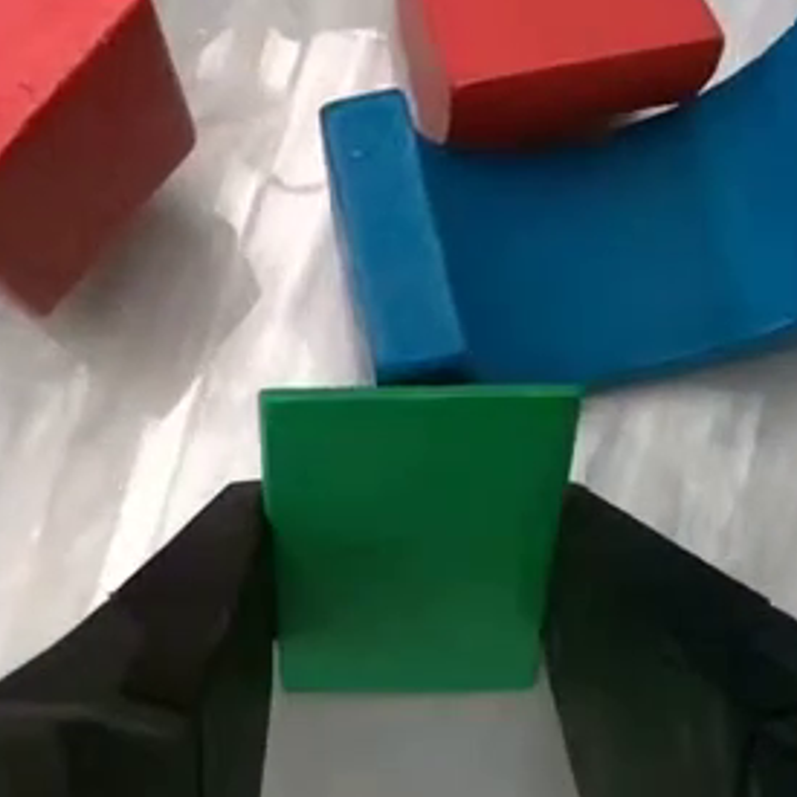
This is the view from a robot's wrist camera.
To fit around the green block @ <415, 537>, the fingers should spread three centimetres.
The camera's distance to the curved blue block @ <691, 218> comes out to eleven centimetres.
